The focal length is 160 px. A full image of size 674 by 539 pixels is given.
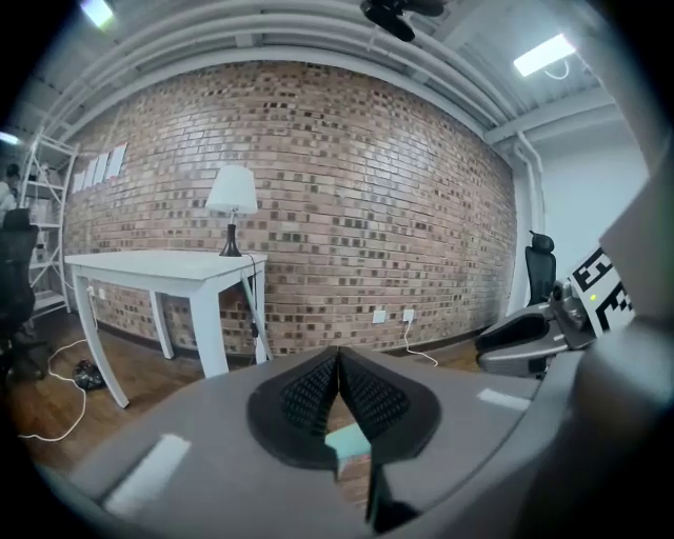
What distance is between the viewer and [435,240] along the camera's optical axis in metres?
1.110

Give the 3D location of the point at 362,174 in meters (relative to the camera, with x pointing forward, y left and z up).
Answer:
(0.921, -0.171, 0.616)

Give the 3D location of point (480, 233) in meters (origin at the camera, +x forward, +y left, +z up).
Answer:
(1.245, -1.444, 0.371)

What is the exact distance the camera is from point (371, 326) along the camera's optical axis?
1068 millimetres

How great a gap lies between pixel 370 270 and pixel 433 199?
0.769 meters

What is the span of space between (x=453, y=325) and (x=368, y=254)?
3.816 feet

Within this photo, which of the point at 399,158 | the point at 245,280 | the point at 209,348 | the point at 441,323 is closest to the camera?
the point at 209,348

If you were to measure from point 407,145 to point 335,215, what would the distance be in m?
0.819

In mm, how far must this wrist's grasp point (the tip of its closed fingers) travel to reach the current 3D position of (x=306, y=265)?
834

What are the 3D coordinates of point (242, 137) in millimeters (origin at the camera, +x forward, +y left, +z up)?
(723, 574, 820)

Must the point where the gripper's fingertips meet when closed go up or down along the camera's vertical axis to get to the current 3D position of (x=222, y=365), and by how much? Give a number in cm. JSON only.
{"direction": "down", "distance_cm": 20.7}

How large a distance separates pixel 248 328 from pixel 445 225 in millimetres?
1633

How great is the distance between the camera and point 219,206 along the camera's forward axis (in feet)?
1.655

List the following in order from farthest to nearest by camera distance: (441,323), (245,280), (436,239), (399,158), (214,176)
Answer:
1. (441,323)
2. (436,239)
3. (399,158)
4. (214,176)
5. (245,280)

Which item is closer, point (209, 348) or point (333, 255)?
point (209, 348)

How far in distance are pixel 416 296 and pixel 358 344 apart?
1.851 feet

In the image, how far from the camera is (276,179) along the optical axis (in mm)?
815

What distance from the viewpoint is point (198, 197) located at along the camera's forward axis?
28.32 inches

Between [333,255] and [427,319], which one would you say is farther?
[427,319]

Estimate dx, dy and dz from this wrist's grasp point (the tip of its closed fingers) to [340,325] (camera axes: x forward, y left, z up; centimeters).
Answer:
(90.5, -2.2, -31.4)

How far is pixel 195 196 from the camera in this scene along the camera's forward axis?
2.339 feet

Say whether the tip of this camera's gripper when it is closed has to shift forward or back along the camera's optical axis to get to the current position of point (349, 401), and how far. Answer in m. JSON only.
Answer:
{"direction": "back", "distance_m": 0.021}

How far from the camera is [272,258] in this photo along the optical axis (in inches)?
34.28

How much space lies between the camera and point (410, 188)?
1.009m

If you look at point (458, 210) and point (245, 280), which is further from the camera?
point (458, 210)

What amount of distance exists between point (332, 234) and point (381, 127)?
897mm

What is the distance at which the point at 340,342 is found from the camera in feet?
3.382
